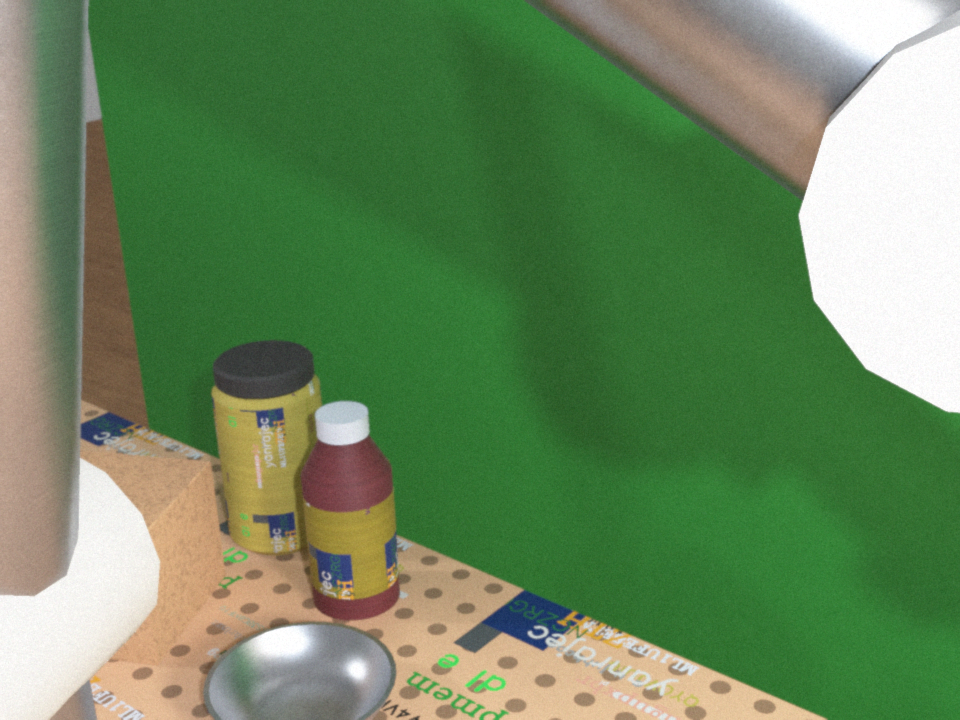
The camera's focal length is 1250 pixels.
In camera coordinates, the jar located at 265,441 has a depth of 77.1 cm.
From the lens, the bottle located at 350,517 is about 71.4 cm away.
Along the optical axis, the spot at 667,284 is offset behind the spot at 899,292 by 49.7 cm.
